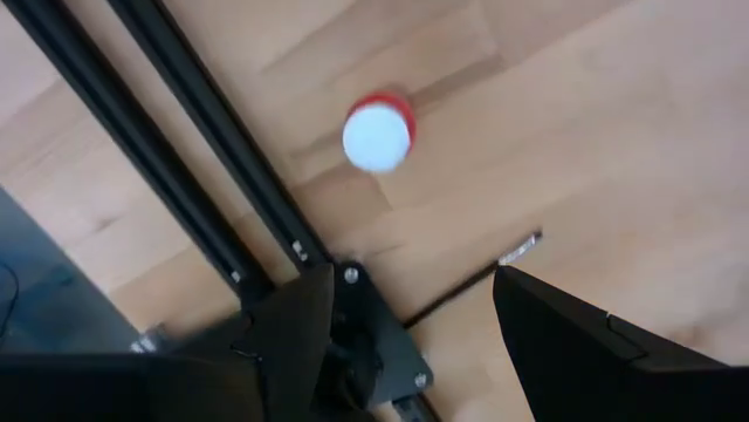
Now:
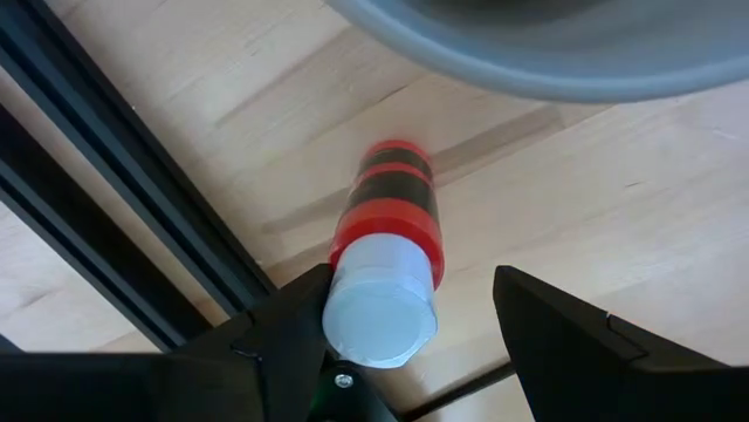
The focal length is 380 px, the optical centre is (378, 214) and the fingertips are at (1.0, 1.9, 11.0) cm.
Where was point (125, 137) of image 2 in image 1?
[198, 77]
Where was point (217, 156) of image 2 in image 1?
[259, 96]
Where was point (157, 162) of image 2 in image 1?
[216, 98]
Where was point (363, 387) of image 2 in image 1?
[368, 288]
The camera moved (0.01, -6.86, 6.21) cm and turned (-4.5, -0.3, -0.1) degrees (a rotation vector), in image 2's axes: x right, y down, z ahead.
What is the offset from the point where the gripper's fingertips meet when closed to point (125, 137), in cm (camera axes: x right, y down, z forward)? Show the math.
In image 1: (198, 77)
Lens distortion: small
Corrected for the turn = (198, 77) rotated by (4.5, 0.3, 0.1) degrees = (195, 42)
Disparity in y = 42 − 137 = -95 px
Pixels from centre = 42 − 214 = -172 px
Depth = (focal length × move down − pixels from centre × move ahead) / disparity = (380 × (-6.86) − (-172) × 6.21) / (-95) = (-2606.8 − (-1068.12)) / (-95) = -1538.68 / (-95) = 16.2 cm
Right of the camera = (x − centre x) × depth / focal length = (125 − 378) × 16.2 / 380 = -10.8 cm
Down from the camera = (y − centre y) × depth / focal length = (137 − 214) × 16.2 / 380 = -3.3 cm
From the fingertips = (right, down, depth) − fingertips = (-10.8, -3.3, 16.2) − (1.0, 1.9, 11.0) = (-11.8, -5.2, 5.2) cm
Would the fingertips close on that exact spot? no
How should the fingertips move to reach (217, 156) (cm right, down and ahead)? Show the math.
In image 1: (259, 96)
Lens distortion: small
Corrected for the turn = (259, 96) rotated by (4.5, 0.3, 0.1) degrees = (258, 62)
Disparity in y = 62 − 156 = -94 px
Pixels from centre = 62 − 214 = -152 px
Depth = (focal length × move down − pixels from centre × move ahead) / disparity = (380 × (-6.86) − (-152) × 6.21) / (-94) = (-2606.8 − (-943.92)) / (-94) = -1662.88 / (-94) = 17.7 cm
Right of the camera = (x − centre x) × depth / focal length = (217 − 378) × 17.7 / 380 = -7.5 cm
Down from the camera = (y − centre y) × depth / focal length = (156 − 214) × 17.7 / 380 = -2.7 cm
From the fingertips = (right, down, depth) − fingertips = (-7.5, -2.7, 17.7) − (1.0, 1.9, 11.0) = (-8.5, -4.6, 6.7) cm
Would the fingertips close on that exact spot? no
